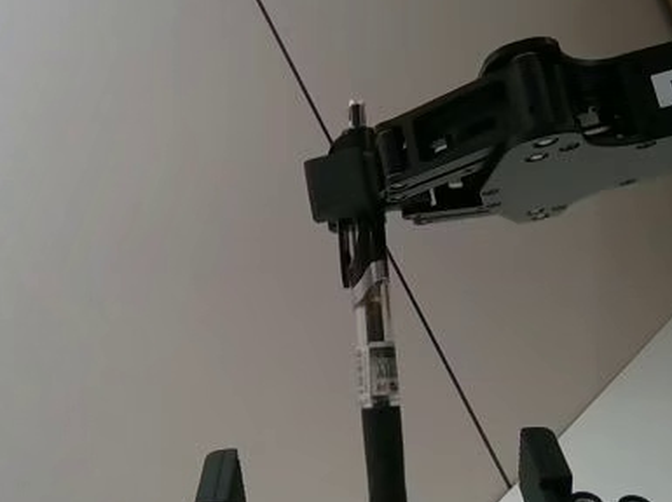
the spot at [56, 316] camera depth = 18.1in.
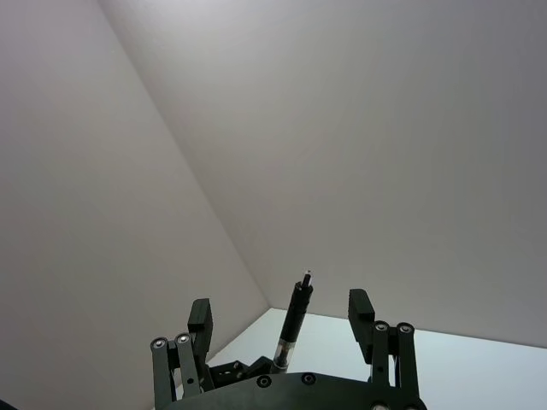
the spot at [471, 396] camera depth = 17.4in.
